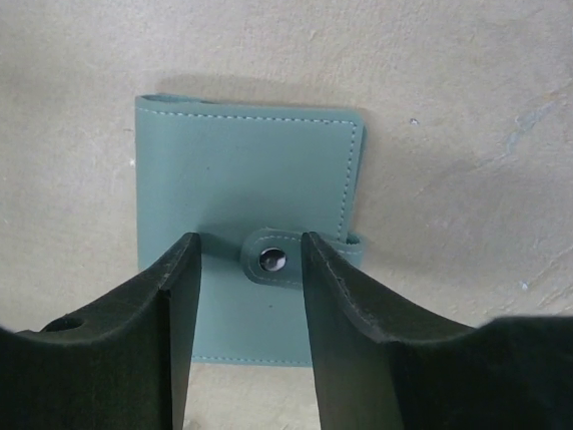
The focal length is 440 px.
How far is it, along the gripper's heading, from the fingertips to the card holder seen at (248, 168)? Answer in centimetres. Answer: 1.9 cm
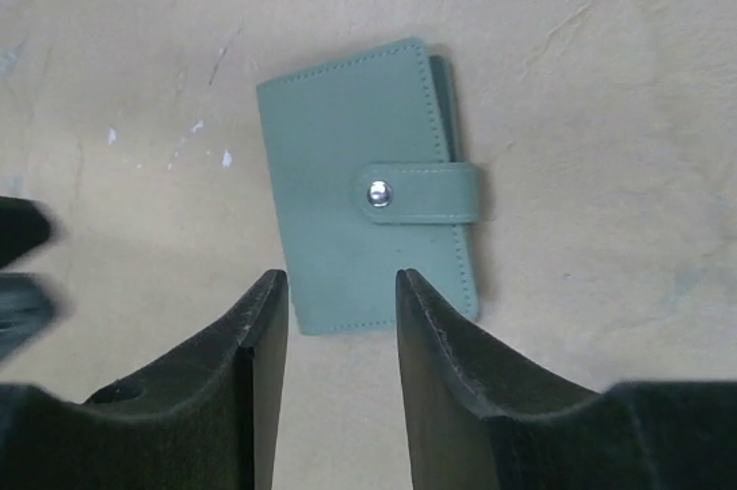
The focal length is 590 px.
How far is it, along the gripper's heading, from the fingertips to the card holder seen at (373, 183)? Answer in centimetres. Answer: 6.6 cm
